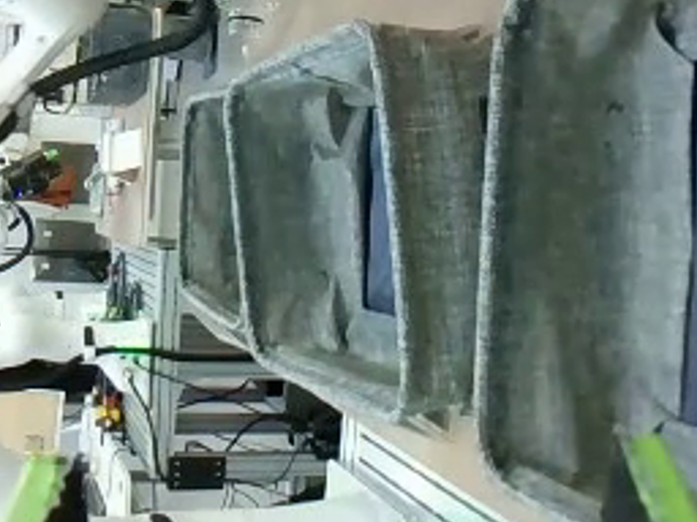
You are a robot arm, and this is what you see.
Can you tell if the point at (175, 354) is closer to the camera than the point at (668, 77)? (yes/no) No
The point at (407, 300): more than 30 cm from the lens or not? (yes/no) Yes
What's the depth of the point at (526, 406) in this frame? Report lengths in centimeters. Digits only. 42.5
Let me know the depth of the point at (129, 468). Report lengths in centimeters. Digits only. 259.4
